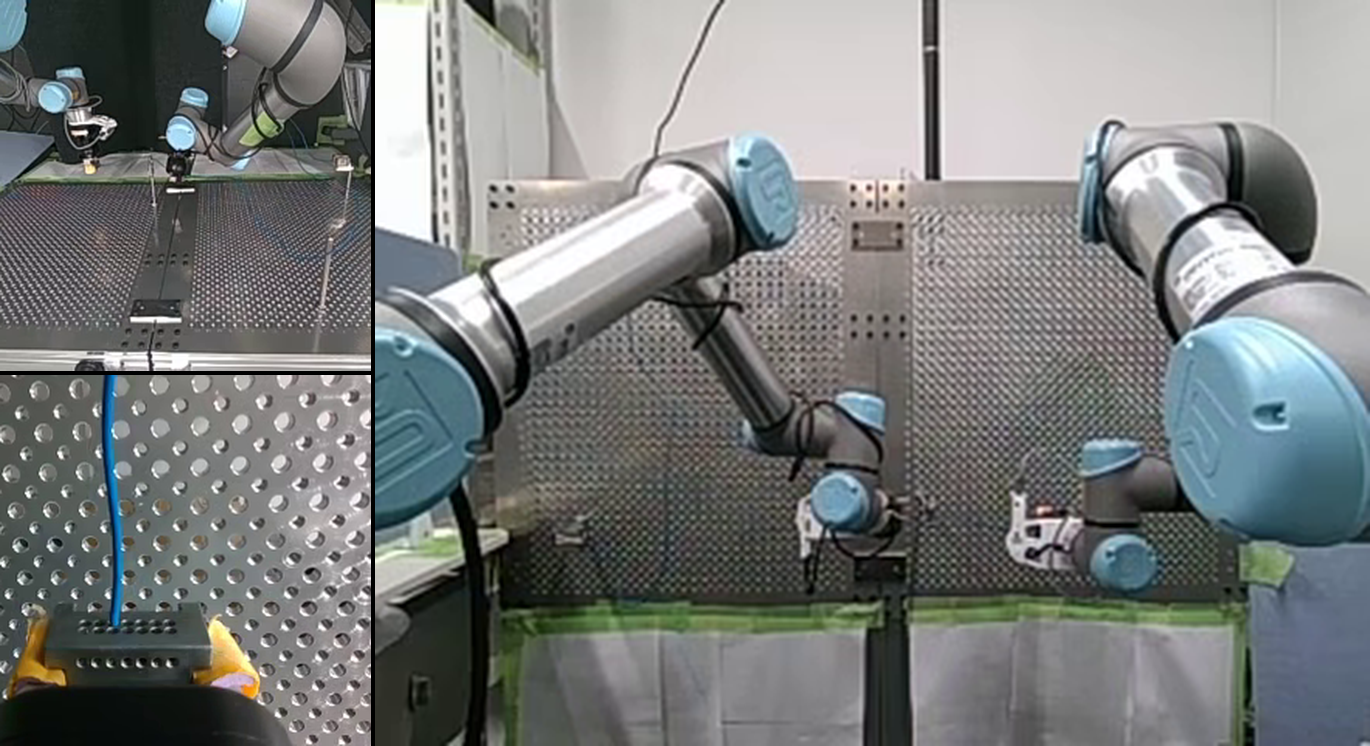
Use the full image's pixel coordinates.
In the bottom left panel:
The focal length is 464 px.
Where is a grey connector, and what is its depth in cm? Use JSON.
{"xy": [127, 637], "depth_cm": 12.5}
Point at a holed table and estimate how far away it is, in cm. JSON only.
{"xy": [293, 530], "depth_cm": 24.7}
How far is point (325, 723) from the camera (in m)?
0.290
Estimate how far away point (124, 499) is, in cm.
24.9
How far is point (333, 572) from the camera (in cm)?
25.3
